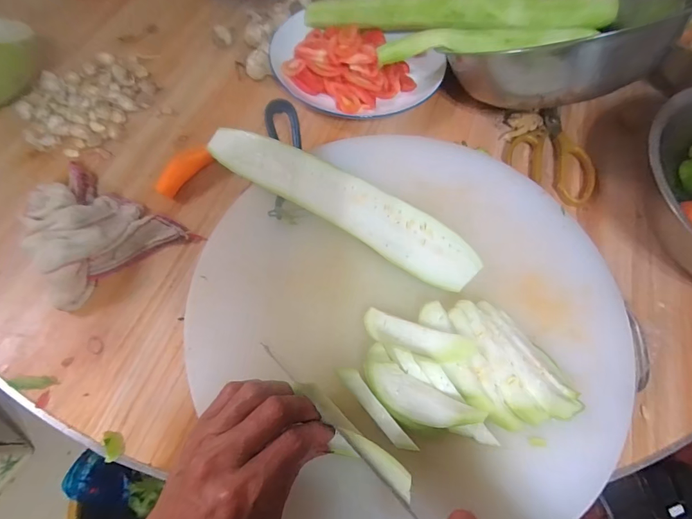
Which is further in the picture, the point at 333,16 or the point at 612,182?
the point at 333,16

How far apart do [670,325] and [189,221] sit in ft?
1.785

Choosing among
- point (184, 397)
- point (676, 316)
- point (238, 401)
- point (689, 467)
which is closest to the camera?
point (238, 401)

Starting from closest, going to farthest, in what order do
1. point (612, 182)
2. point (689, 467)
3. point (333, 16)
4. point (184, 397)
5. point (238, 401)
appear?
point (238, 401), point (184, 397), point (612, 182), point (333, 16), point (689, 467)

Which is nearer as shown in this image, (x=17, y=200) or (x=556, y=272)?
(x=556, y=272)

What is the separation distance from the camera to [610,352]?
1.095 ft

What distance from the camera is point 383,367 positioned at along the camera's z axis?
0.301 metres

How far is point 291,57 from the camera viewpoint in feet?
1.646

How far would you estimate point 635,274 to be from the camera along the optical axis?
410 millimetres

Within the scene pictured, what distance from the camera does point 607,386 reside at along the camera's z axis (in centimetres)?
31.9

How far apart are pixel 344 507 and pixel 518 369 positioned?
17.8 cm

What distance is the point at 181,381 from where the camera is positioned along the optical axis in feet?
1.136

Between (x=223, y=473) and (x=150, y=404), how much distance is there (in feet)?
0.533

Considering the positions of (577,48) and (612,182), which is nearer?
(577,48)

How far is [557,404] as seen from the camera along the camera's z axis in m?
0.276

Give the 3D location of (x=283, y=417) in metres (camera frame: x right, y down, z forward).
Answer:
(-0.041, 0.105, 0.239)

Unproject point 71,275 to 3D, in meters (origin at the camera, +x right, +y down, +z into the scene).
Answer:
(-0.269, 0.016, 0.351)

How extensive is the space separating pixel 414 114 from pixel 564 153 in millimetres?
205

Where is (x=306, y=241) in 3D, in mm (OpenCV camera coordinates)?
(-42, -19, 381)

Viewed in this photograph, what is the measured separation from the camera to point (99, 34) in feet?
1.888

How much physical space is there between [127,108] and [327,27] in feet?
1.003

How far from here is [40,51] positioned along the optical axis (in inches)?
20.05

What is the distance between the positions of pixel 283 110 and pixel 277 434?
1.129 ft
